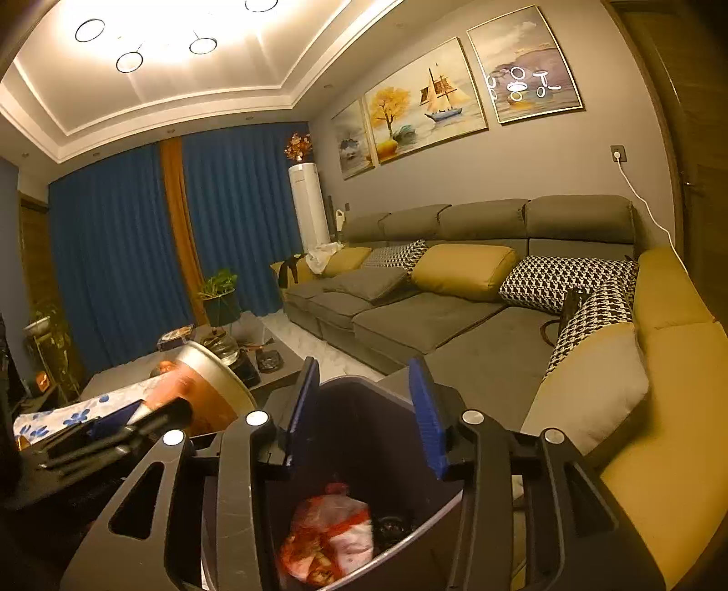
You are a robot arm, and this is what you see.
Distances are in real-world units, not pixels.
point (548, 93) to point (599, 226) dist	0.85 m
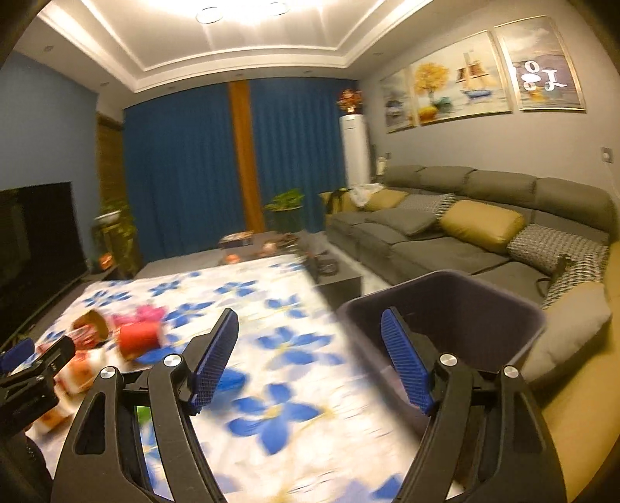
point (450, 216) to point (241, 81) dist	3.26 m
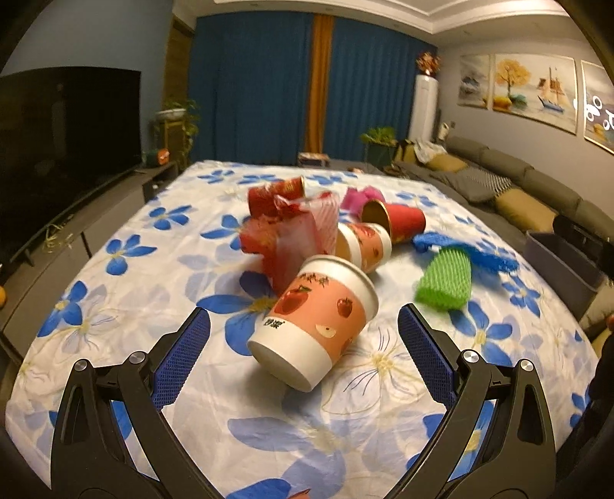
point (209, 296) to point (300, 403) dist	0.14 m
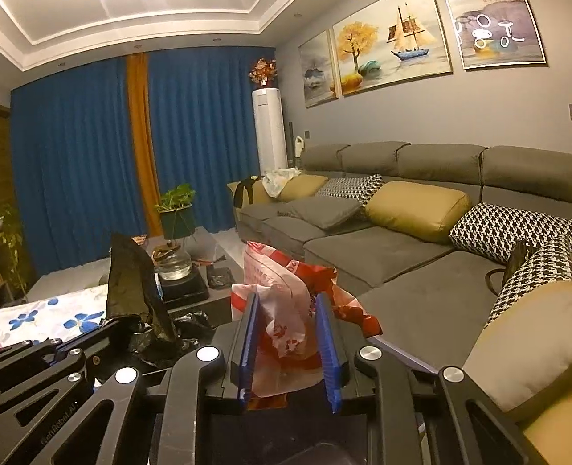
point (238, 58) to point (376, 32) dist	2.04 m
